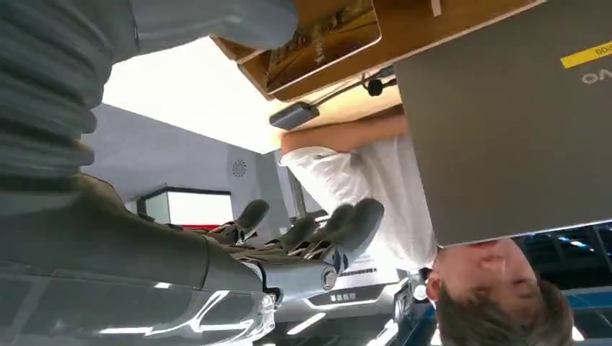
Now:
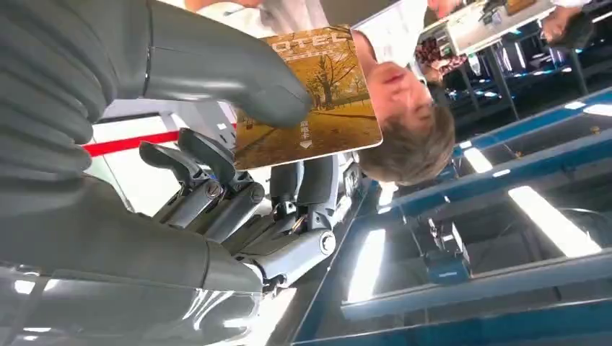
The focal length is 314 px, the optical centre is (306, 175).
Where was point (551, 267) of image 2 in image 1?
out of view
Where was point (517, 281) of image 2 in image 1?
out of view
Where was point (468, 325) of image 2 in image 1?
out of view
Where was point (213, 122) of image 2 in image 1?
[275, 223]
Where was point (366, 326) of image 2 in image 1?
out of view
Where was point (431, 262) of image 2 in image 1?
out of view
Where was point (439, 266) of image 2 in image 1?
out of view
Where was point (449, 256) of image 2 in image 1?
out of view
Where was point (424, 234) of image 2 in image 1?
out of view
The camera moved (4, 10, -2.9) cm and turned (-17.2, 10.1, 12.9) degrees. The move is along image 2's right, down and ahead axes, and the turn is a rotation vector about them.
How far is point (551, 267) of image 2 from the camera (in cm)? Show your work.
In image 1: out of view, so can't triangulate
Estimated depth ≈ 206.0 cm
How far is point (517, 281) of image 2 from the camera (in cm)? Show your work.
In image 1: out of view, so can't triangulate
Estimated depth ≈ 215.5 cm
